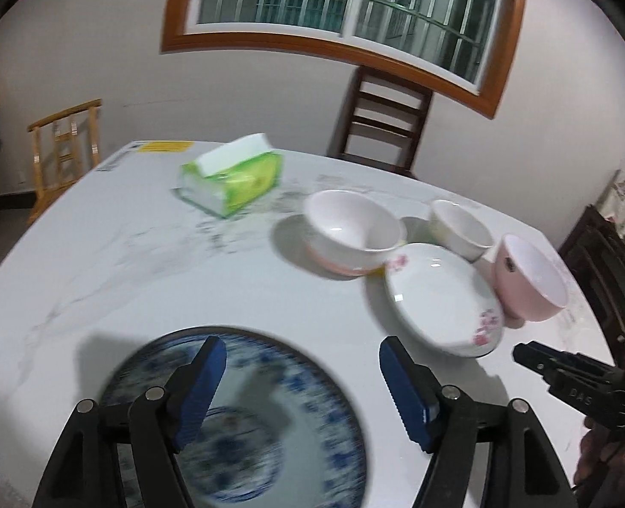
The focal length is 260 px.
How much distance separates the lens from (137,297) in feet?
0.73

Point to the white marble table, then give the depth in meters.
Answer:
(134, 280), 0.237 meters

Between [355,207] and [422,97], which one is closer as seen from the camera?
[355,207]

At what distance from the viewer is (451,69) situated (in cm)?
93.3

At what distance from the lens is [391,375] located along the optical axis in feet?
0.30

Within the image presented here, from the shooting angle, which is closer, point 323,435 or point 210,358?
point 210,358

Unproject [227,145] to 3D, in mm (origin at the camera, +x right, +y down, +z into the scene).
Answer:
(-116, -154, 333)

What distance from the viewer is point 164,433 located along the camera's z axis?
5.2 cm

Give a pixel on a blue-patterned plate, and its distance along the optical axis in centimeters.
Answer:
(262,430), 15.5 centimeters

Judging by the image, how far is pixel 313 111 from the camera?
993 millimetres

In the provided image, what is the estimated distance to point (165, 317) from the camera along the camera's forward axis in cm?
21.6

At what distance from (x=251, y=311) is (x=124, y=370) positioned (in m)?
0.13

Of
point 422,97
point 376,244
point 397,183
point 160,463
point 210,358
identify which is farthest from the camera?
point 422,97

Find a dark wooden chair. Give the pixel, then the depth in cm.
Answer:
(386,122), 101.6 cm

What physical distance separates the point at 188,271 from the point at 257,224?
0.389 feet

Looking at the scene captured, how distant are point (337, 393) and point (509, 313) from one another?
309 mm

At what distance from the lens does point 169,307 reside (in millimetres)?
225

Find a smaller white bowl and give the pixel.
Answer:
[459, 229]

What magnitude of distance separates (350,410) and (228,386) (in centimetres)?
9.3

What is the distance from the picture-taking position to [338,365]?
21.9 cm

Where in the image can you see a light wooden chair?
(66,152)

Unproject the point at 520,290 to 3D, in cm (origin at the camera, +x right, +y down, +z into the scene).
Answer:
(27.4, 4.2, 26.2)

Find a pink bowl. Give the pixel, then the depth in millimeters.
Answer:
(527, 280), 250 millimeters
